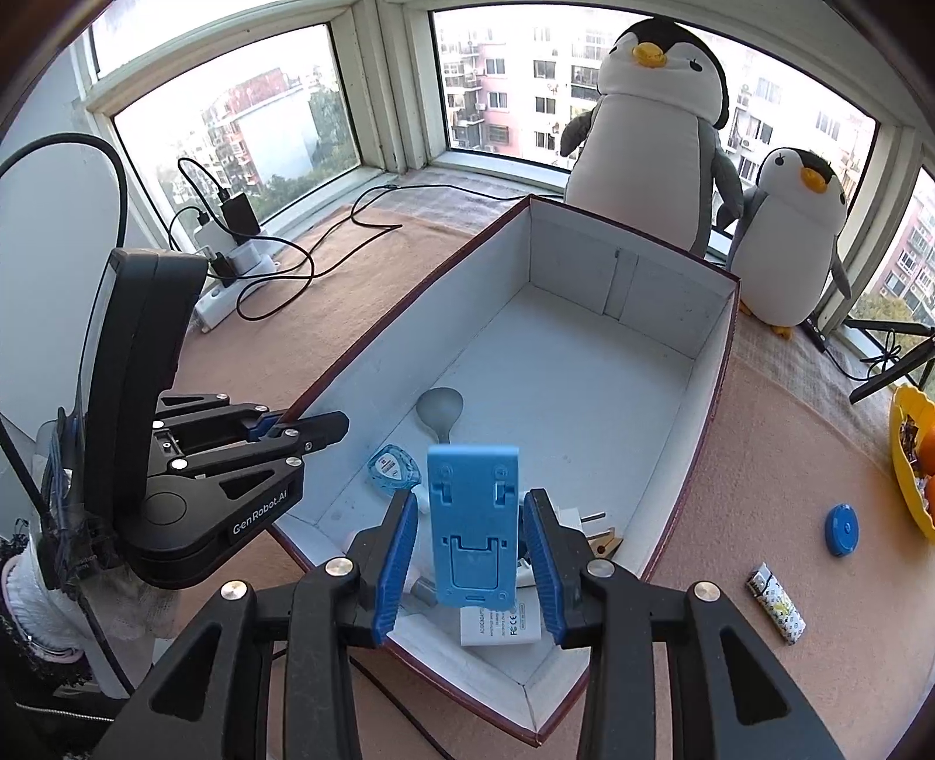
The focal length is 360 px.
Could you estimate how far the blue tape dispenser is from the camera? Roughly is fine. -> 0.24 metres
Grasp planning: width of the grey spoon? Roughly is fine. -> 0.03 metres
The blue phone stand or the white adapter, which one's closer? -> The blue phone stand
